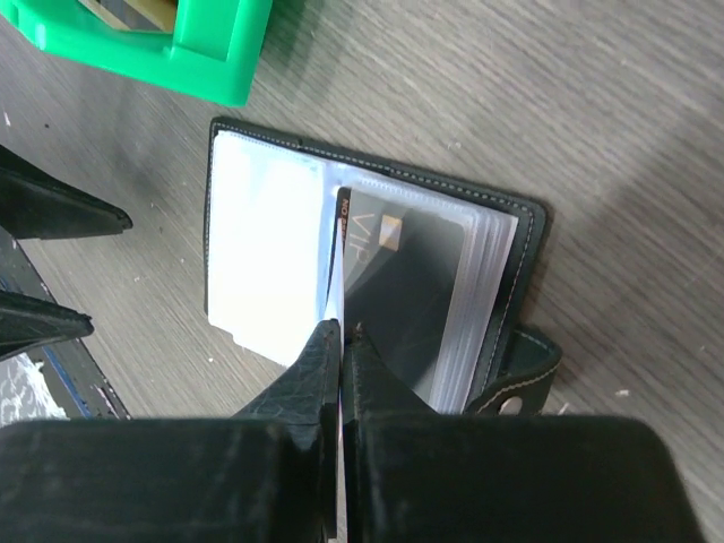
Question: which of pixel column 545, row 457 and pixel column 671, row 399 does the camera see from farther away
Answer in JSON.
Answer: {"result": "pixel column 671, row 399"}

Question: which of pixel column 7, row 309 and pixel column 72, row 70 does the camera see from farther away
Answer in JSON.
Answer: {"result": "pixel column 72, row 70"}

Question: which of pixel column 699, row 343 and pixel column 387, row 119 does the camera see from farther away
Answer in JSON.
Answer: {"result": "pixel column 387, row 119"}

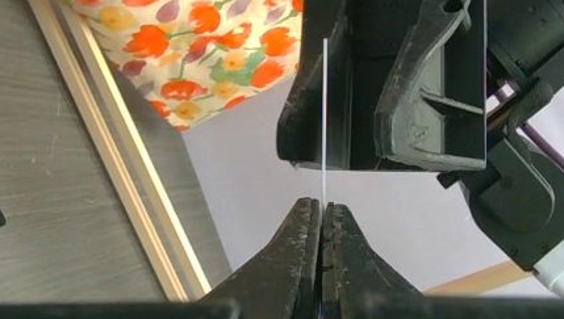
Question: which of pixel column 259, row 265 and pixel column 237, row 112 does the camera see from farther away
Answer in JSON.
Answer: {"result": "pixel column 237, row 112"}

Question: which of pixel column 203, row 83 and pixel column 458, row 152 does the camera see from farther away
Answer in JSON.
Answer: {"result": "pixel column 203, row 83"}

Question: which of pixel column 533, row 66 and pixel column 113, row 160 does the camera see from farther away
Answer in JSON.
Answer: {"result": "pixel column 113, row 160"}

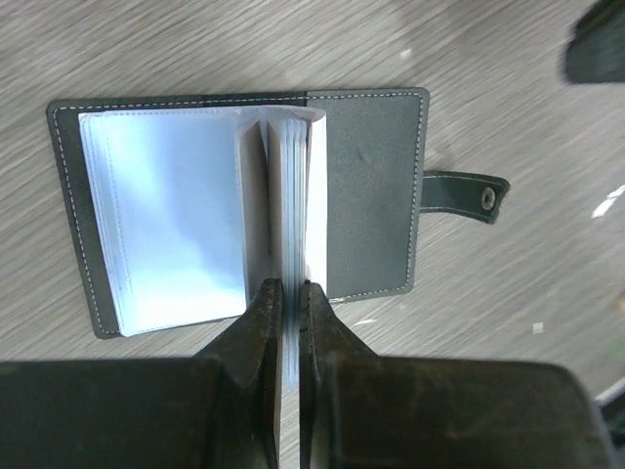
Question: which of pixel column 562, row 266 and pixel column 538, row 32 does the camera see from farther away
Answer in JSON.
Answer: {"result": "pixel column 562, row 266"}

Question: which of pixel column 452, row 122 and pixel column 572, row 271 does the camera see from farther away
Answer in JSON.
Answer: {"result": "pixel column 572, row 271"}

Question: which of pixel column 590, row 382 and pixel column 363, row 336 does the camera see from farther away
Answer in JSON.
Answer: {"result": "pixel column 590, row 382"}

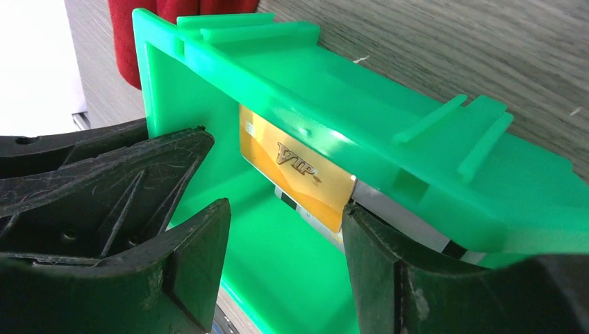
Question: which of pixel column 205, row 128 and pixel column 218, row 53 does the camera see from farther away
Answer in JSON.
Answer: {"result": "pixel column 205, row 128"}

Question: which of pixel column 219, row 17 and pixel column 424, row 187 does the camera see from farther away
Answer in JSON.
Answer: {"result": "pixel column 219, row 17"}

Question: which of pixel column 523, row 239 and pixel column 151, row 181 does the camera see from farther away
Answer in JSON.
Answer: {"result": "pixel column 151, row 181"}

